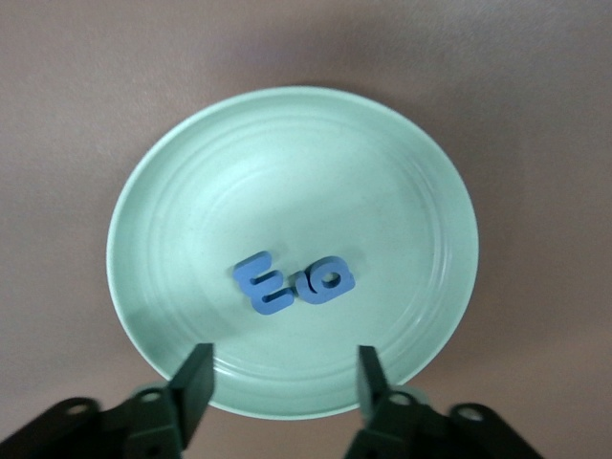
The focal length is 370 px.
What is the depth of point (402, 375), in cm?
23.3
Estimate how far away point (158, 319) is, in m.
0.22
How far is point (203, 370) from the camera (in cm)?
13.9
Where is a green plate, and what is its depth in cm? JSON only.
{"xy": [302, 174], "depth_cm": 20.3}
